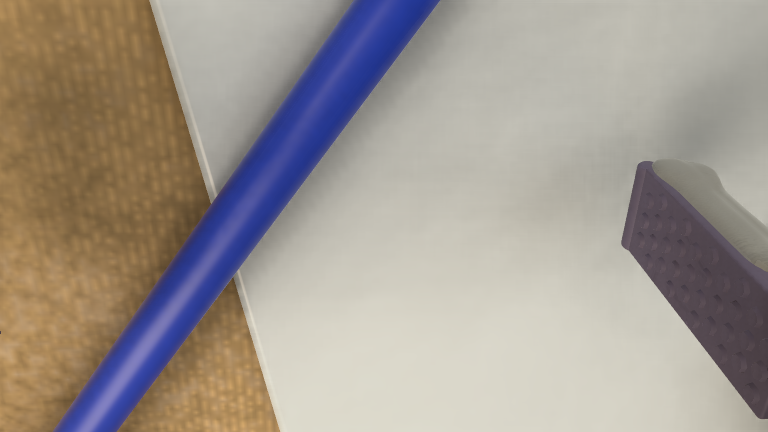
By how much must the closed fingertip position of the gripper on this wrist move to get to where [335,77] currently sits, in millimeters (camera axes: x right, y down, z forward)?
(5, -23, -12)

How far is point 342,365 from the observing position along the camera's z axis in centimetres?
16.8

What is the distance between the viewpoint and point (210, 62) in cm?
12.8

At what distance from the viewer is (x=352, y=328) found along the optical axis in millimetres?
163

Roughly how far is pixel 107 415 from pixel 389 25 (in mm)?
102

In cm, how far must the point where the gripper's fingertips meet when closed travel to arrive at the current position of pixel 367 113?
2.2

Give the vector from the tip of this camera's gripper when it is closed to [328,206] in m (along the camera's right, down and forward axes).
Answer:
(0.002, -0.002, 0.014)

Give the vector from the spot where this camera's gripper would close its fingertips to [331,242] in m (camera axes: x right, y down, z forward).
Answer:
(0.002, 0.005, 0.018)

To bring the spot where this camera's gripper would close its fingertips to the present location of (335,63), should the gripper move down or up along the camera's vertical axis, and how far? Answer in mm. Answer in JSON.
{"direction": "up", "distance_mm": 26}

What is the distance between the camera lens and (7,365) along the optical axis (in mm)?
164

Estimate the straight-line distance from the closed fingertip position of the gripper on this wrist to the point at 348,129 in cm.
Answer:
1.9

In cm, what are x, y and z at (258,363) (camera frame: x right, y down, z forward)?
(-3.0, 3.5, 17.2)

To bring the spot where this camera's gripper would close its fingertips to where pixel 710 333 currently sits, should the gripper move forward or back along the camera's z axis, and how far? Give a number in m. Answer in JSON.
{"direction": "back", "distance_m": 0.020}

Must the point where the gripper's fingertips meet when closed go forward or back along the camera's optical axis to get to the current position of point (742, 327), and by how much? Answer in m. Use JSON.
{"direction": "back", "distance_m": 0.028}

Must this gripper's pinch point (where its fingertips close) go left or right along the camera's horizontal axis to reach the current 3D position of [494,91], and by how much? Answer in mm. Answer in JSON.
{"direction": "right", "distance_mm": 34}

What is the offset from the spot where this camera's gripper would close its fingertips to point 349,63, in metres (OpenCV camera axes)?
(0.007, -0.025, -0.013)

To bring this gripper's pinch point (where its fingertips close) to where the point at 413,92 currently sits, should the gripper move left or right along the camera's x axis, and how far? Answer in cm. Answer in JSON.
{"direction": "right", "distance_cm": 1.9}

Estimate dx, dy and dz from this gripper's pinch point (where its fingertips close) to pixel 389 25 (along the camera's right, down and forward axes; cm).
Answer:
(1.4, -3.1, -1.6)
